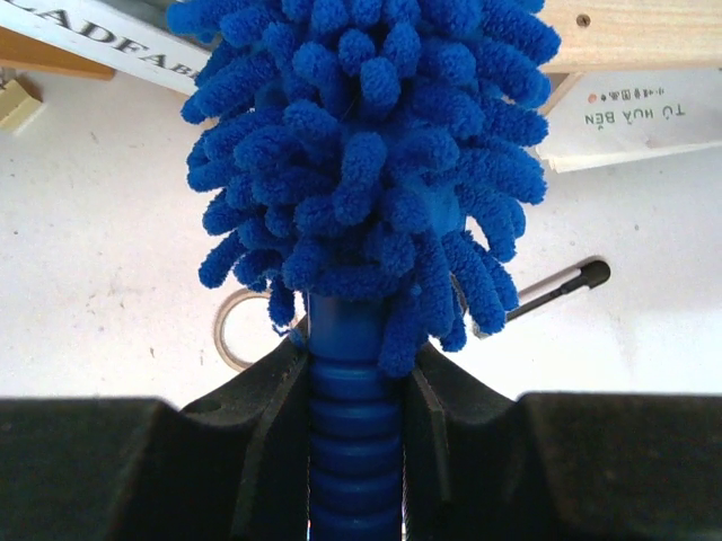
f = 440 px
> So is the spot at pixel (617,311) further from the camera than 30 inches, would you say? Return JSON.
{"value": false}
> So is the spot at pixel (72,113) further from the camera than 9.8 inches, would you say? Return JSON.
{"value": true}
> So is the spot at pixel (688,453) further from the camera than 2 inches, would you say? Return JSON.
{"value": false}
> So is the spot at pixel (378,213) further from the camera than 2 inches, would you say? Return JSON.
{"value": true}
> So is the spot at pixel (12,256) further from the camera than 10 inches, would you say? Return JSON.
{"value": true}
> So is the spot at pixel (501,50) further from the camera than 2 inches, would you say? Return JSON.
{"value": true}
